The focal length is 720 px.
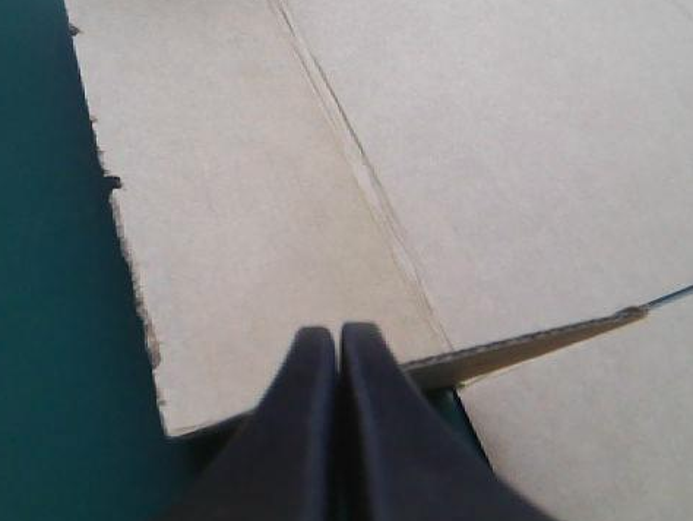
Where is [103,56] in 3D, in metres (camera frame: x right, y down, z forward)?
(-0.116, -0.097, 0.337)

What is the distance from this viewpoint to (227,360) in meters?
0.259

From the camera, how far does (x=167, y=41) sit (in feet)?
1.126

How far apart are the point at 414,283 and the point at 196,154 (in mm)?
110

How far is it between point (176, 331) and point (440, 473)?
200 millimetres

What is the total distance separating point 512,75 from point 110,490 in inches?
9.15

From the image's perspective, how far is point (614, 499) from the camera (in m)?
0.234

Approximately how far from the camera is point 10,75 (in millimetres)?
337

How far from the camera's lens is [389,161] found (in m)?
0.301

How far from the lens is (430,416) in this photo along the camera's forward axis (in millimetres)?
89

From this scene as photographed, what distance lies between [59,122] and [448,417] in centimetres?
21.2

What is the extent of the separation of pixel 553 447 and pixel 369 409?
0.555ft

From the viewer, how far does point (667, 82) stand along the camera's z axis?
0.316 meters

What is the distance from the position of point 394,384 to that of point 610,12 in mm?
302

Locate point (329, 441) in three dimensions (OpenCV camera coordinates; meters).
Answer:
(-0.002, 0.022, 0.092)

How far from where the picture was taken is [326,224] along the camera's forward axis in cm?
28.7

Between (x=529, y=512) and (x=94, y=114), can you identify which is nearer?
(x=529, y=512)

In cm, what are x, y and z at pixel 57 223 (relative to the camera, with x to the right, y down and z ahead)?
(-11.8, -1.5, 29.3)

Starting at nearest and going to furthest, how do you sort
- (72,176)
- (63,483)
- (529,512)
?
(529,512)
(63,483)
(72,176)

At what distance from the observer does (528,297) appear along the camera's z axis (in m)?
0.268

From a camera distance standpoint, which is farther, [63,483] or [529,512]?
[63,483]

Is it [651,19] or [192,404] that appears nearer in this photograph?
[192,404]

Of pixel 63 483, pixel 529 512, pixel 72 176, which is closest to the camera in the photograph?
pixel 529 512
